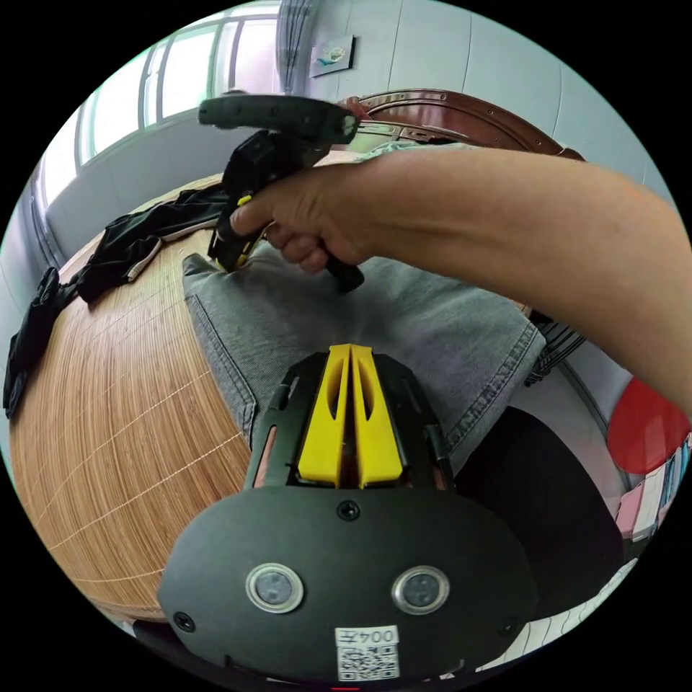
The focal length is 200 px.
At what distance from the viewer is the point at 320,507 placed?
4.6cm

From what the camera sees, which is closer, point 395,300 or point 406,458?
point 406,458

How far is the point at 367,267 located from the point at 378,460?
22.1 centimetres

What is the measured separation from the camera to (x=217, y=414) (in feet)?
0.601

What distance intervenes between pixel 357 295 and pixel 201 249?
0.389m

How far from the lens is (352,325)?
0.651ft

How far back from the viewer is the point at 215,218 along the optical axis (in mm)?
399

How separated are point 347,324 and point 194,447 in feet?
0.674

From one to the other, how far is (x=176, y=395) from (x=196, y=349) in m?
0.066

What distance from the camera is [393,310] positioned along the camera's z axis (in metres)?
0.207

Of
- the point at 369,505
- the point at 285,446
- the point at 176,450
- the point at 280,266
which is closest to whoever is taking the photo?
the point at 369,505

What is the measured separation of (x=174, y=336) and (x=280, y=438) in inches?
11.04

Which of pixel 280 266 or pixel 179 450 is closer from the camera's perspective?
pixel 179 450

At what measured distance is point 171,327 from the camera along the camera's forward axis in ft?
0.775

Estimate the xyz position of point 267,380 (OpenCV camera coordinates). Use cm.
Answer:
(-6.5, 2.3, 15.8)

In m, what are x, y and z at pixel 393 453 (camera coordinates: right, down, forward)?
(0.017, 0.036, 0.067)

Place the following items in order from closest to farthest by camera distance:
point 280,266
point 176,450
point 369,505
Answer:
point 369,505 → point 176,450 → point 280,266

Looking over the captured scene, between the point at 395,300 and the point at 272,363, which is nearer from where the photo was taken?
the point at 272,363

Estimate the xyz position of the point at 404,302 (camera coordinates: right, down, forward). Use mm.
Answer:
(61, -55, 210)

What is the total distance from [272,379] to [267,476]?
0.109m

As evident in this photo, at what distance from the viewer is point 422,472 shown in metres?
0.061

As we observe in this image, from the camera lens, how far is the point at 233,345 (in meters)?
0.175

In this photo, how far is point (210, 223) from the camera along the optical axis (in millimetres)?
393
